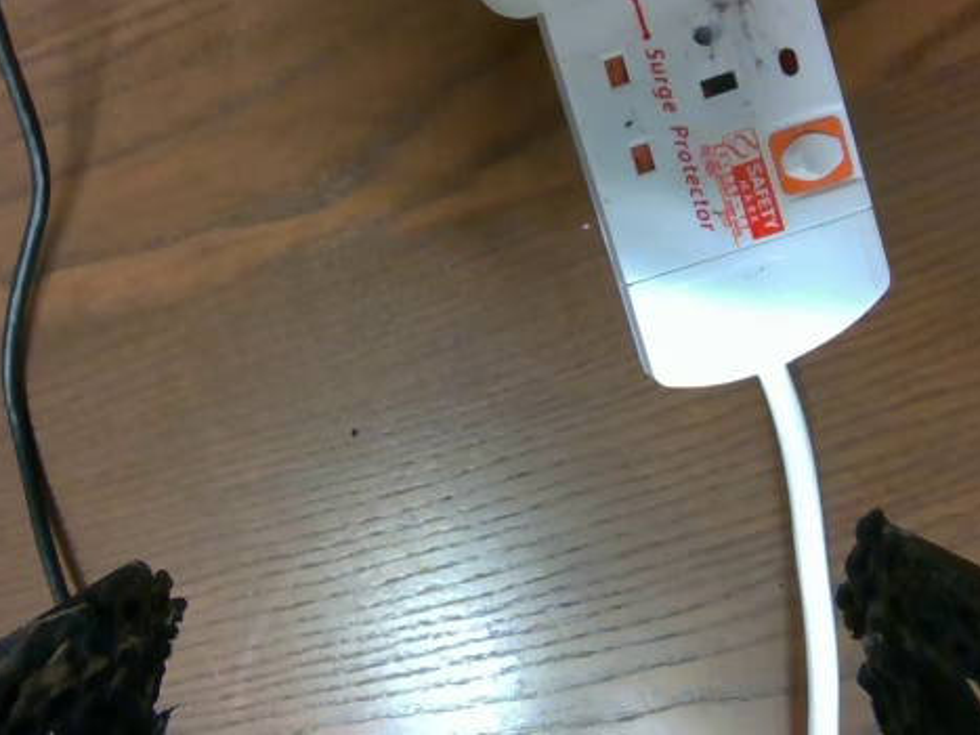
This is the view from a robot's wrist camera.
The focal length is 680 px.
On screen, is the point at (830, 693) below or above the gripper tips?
below
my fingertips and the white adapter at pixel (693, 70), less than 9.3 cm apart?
no
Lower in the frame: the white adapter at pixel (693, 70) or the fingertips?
the fingertips
